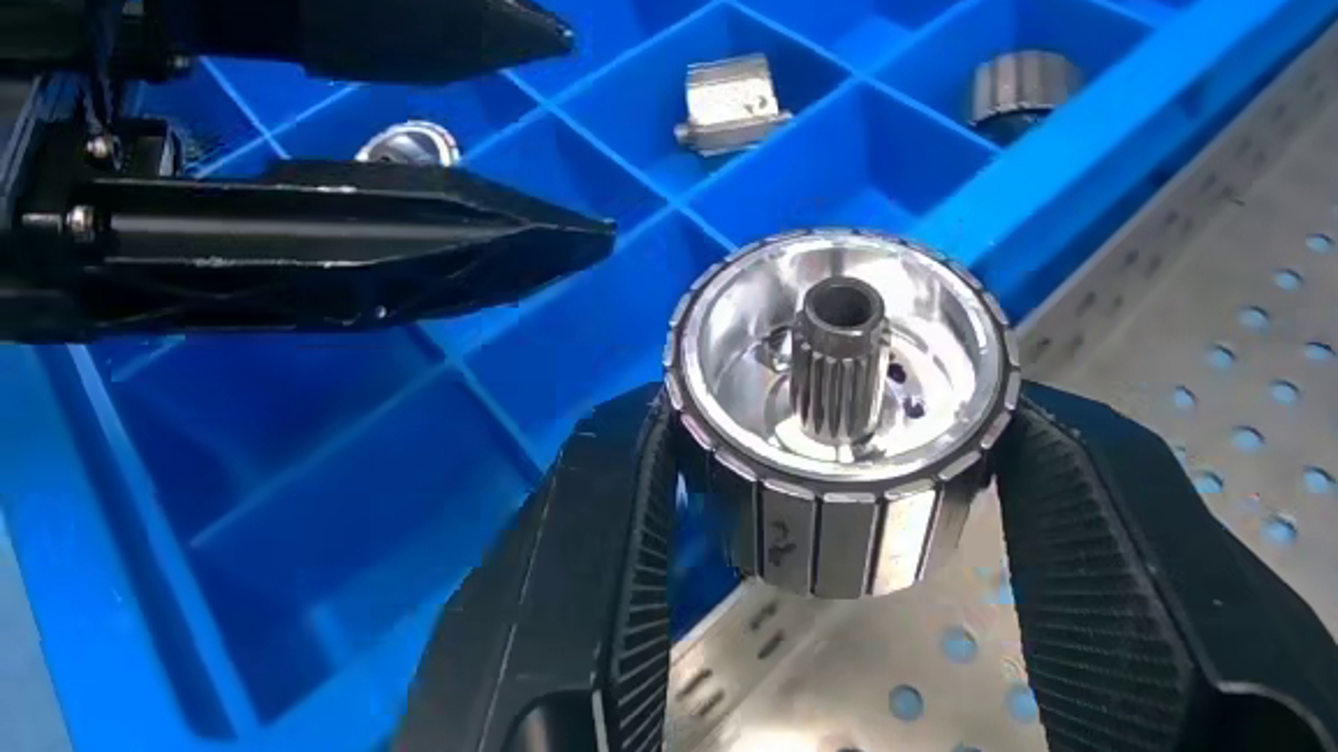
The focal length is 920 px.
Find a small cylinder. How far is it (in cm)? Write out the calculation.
Position in the image: (841, 329)
Opposite edges: (835, 443), (843, 279)
Apparent span = sqrt((843 - 835)**2 + (443 - 279)**2) = 164 px
Physical span ~ 1.6 cm
Distance = focal length * physical span / apparent span = 920 * 1.6 / 164 = 9.0 cm
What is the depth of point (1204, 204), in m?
0.210
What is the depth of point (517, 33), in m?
0.183
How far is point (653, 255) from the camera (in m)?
0.204
